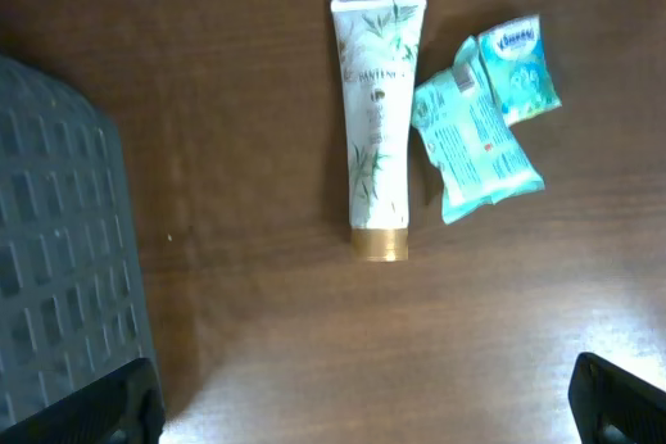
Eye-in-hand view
If someone blew on the teal wipes pack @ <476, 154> from the side facing the middle of the photo, which way would it drift in the image, left or right? -> right
With the camera looking straight north, which compass direction, east or west, leads from the Pantene tube toward the teal wipes pack? -> east
If you cut the photo in half but wanted to keep the part of the grey slatted basket @ <51, 313>, which half would you keep, left or right? -> left
